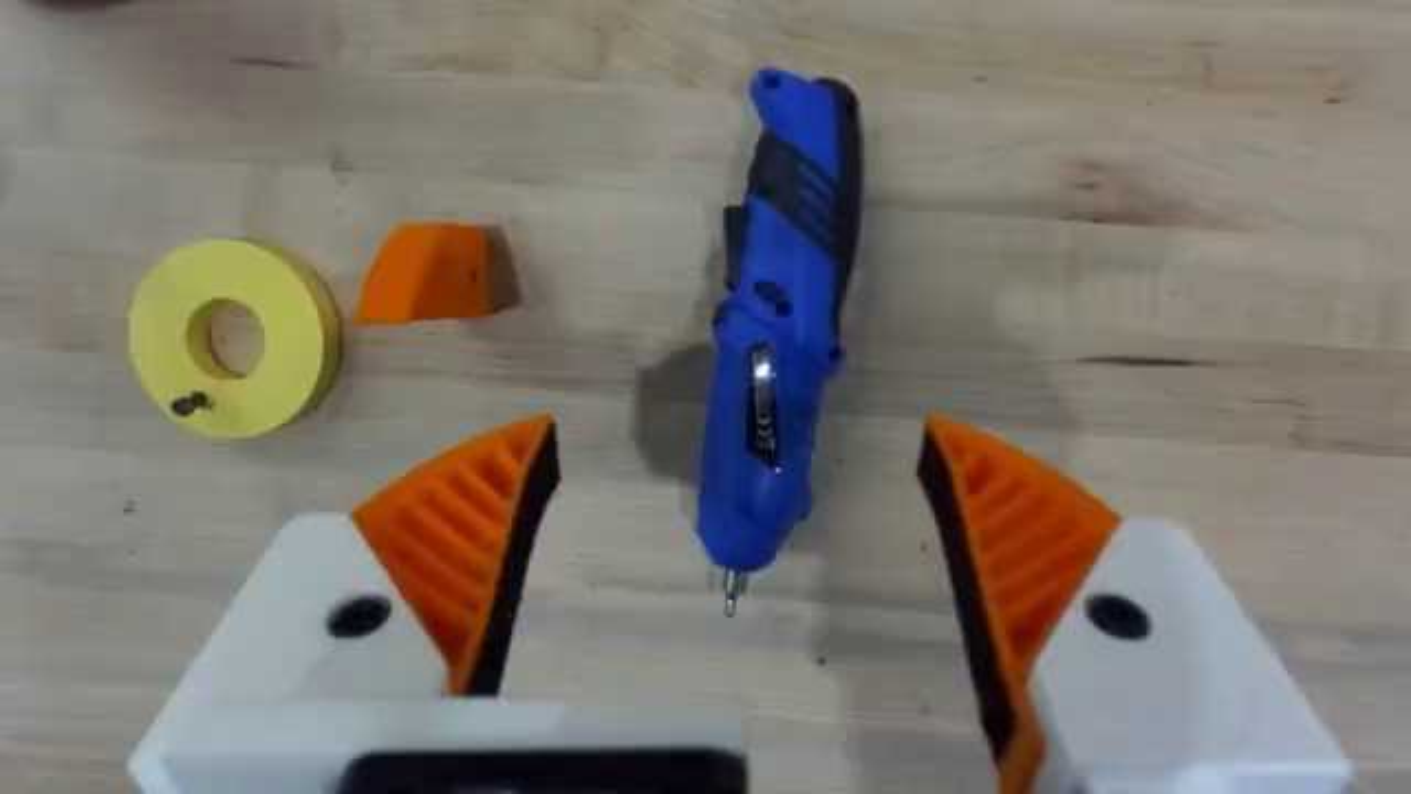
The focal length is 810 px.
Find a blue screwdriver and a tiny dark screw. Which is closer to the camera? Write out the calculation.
Blue screwdriver: pixel (777, 331), depth ≈ 32.1 cm
Tiny dark screw: pixel (190, 406), depth ≈ 35.8 cm
Compare the depths: 32.1 < 35.8
Closer: blue screwdriver
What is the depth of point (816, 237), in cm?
31.8
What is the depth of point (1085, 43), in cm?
35.0
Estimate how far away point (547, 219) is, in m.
0.365
